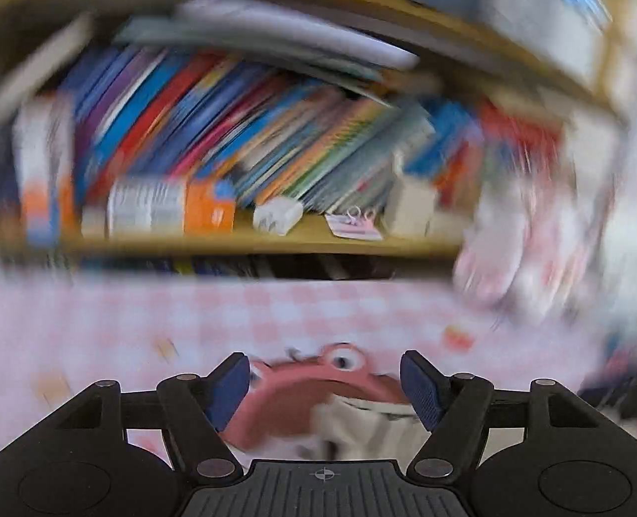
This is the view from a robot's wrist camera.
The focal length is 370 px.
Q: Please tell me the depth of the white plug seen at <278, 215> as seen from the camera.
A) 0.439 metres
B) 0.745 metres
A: A
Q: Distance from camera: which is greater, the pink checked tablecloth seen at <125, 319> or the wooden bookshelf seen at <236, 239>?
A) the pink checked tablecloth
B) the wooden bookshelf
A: B
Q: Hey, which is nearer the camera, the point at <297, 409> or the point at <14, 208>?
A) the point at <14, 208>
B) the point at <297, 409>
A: B
